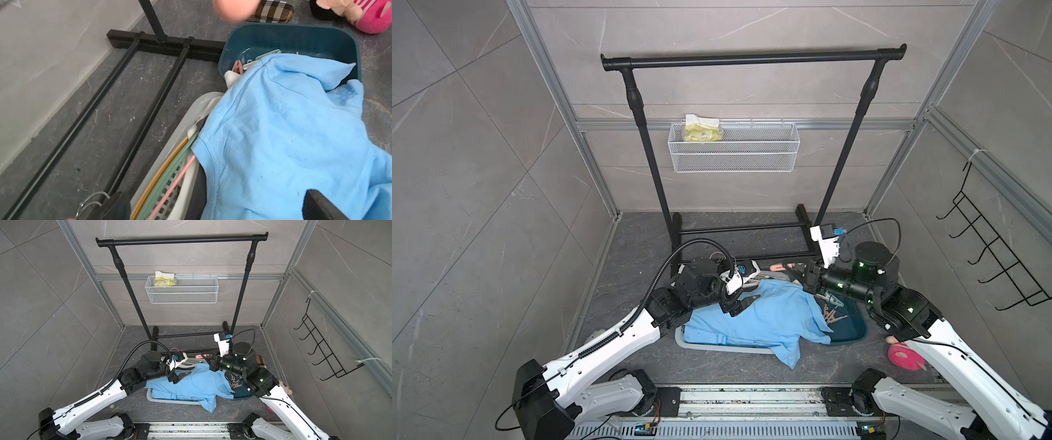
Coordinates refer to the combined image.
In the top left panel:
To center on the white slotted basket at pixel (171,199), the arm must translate left.
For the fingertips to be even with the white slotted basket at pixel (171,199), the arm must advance 10.1cm.
